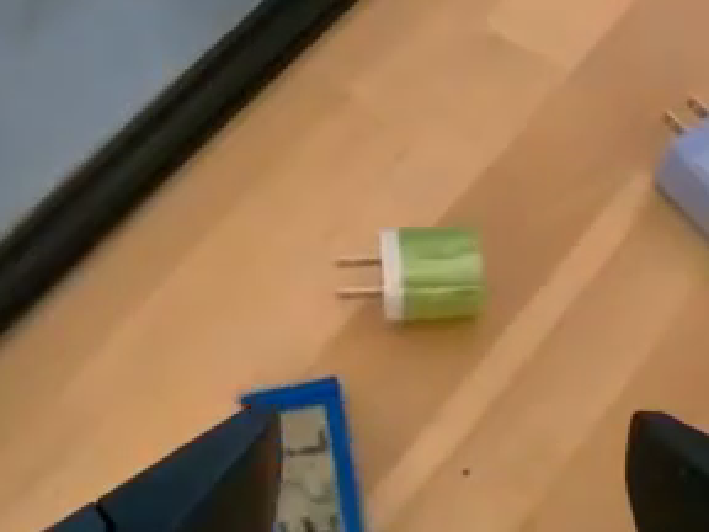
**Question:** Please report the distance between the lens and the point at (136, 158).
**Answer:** 0.320 meters.

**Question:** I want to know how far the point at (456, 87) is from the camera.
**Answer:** 0.341 meters.

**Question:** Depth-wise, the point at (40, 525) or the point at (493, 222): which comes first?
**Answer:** The point at (40, 525).

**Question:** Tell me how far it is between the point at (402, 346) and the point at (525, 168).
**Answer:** 0.091 meters.

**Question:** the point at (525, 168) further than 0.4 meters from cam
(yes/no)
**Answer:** No.

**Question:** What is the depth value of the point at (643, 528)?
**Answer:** 0.097 meters.

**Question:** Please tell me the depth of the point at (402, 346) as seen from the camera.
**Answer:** 0.290 meters.

